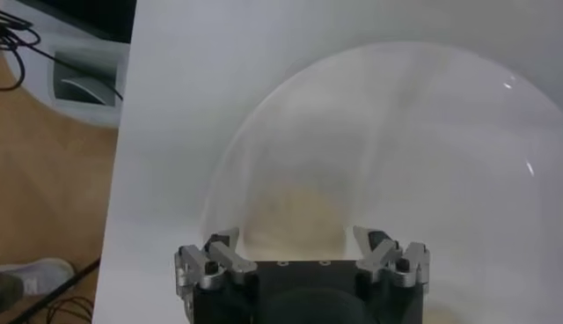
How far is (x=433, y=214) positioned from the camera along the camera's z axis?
0.769 feet

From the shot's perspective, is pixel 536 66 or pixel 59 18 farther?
pixel 59 18

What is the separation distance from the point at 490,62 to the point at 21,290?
1.29 metres

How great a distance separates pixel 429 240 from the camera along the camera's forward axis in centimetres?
23.4

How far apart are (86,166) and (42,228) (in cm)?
26.2

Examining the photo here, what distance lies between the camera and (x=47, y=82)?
0.73 metres

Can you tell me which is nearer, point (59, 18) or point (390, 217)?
point (390, 217)

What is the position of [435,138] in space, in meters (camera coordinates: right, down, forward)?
(0.122, -0.023, 0.232)

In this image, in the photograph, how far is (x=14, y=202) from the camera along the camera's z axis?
3.235ft

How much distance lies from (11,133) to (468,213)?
1.33 metres

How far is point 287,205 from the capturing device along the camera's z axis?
0.767ft

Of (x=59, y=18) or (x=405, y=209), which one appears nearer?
(x=405, y=209)

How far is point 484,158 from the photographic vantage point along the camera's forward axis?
0.760ft

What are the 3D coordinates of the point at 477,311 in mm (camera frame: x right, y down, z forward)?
(157, 116, 233)

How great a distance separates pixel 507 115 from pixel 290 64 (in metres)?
0.18

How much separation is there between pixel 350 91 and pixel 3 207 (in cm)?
128.4

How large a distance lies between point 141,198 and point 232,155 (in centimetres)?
9.0

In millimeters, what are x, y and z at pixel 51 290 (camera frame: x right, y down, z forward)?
(-756, 398, 934)

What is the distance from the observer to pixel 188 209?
242mm

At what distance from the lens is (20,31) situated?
68.5cm

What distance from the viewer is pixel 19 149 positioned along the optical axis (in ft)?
3.23
